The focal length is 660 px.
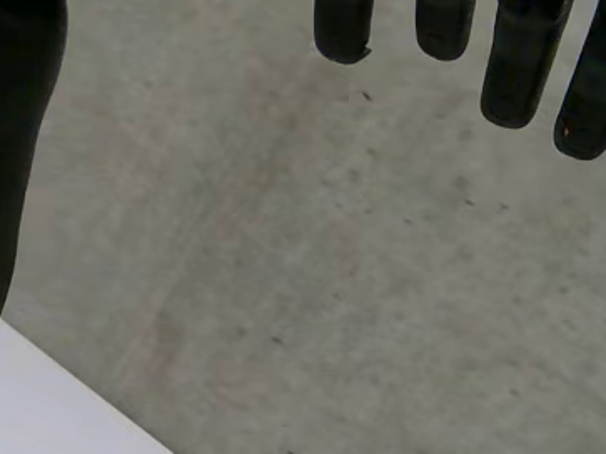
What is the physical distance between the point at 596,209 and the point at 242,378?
1.267ft

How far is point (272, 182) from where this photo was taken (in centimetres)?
68.8

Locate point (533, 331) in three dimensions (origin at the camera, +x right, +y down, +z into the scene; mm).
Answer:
(219, 99, 615)

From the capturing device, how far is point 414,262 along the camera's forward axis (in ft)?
2.123

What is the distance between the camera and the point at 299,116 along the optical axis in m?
0.685

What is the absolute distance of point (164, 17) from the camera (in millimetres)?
729

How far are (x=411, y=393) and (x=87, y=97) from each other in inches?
18.67

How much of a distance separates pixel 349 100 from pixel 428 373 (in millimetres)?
282

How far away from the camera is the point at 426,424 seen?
635 millimetres

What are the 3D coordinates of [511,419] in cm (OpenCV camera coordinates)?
(20.1, 18.6, 61.5)

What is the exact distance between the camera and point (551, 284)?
61.2cm

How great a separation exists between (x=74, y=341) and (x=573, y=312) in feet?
1.736

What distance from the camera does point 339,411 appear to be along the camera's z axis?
25.88 inches

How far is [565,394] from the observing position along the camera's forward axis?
1.981ft

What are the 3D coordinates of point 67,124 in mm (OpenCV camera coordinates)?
(-262, -113, 752)

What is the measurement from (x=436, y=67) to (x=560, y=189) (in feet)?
0.547

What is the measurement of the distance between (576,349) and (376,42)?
0.356 m

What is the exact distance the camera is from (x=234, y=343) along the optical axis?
68.9 centimetres
